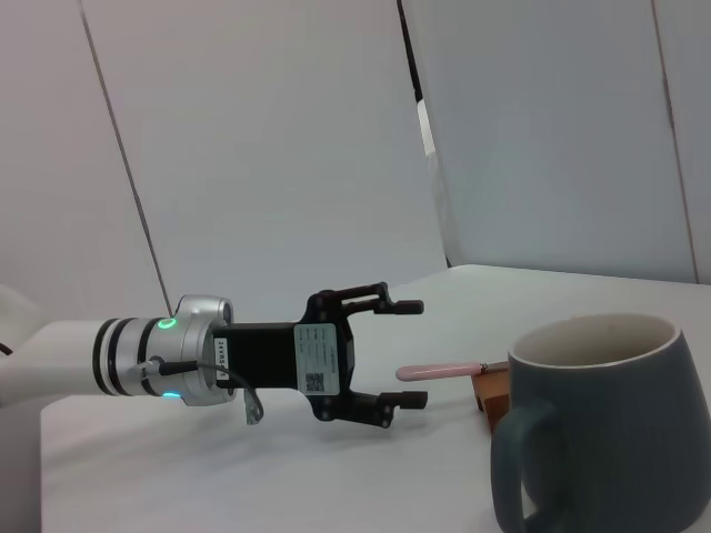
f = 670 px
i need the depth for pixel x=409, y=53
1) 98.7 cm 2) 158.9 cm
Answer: 1) 98.7 cm
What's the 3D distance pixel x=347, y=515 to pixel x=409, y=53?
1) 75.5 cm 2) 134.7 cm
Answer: 1) 75.5 cm
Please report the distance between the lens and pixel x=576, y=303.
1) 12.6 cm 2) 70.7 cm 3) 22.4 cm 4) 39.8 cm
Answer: 2) 70.7 cm
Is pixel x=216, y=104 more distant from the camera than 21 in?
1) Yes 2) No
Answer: 1) Yes
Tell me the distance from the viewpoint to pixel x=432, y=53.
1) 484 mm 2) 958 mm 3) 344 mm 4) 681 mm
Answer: 2) 958 mm
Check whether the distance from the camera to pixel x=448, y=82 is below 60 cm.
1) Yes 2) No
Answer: 2) No
